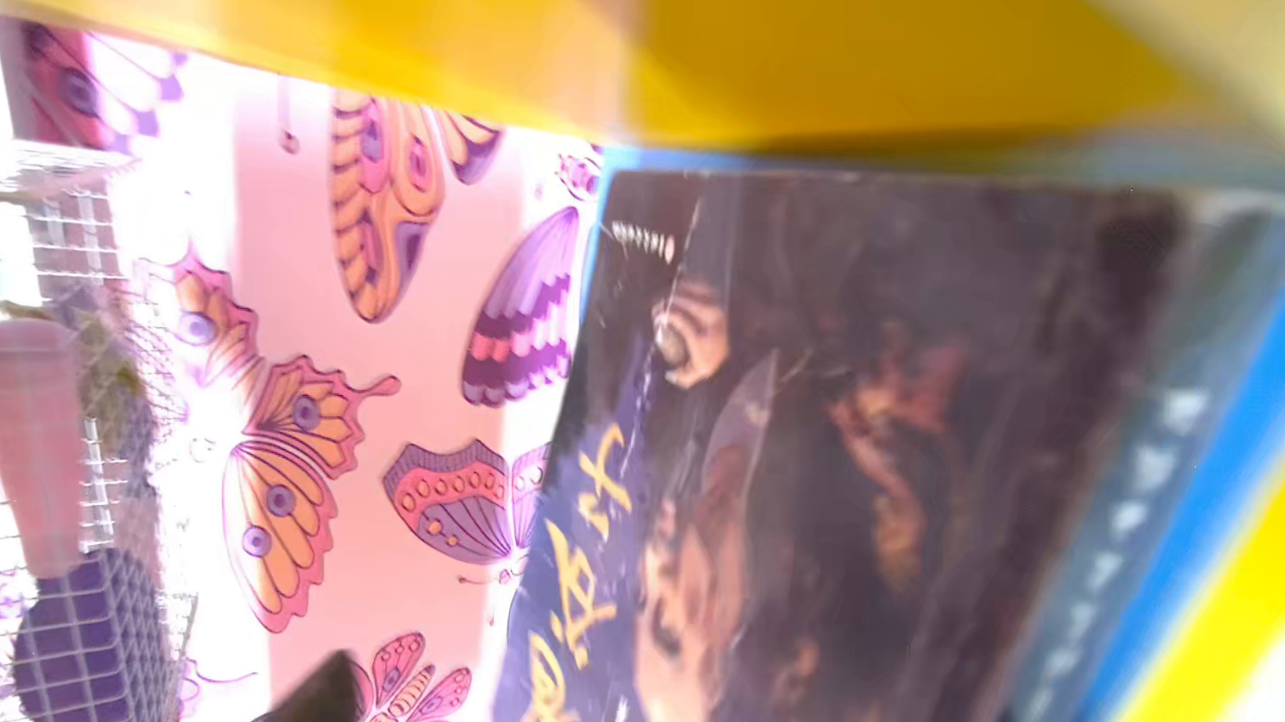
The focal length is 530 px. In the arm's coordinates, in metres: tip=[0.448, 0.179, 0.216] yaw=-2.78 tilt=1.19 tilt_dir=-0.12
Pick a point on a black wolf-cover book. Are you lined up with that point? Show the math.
Black wolf-cover book: at (856, 366)
Going straight down, the gripper lands at: (731, 644)
Gap right in the picture ≈ 0.024 m
Gap up in the picture ≈ 0.052 m
Picture right, in the arm's axes = (cos(yaw), sin(yaw)) = (cos(-2.78), sin(-2.78)) = (-0.935, -0.354)
Picture up, in the arm's axes = (-sin(yaw), cos(yaw)) = (0.354, -0.935)
Move = gap right * picture right + gap up * picture up = 0.024 * (-0.935, -0.354) + 0.052 * (0.354, -0.935) = (-0.004, -0.057) m
Goal = tip + move = (0.448, 0.179) + (-0.004, -0.057) = (0.444, 0.122) m
Length of the move = sqrt((-0.004)^2 + (-0.057)^2) = 0.057 m
Lined up (within 0.02 m)? 0.057 >= 0.02, so no
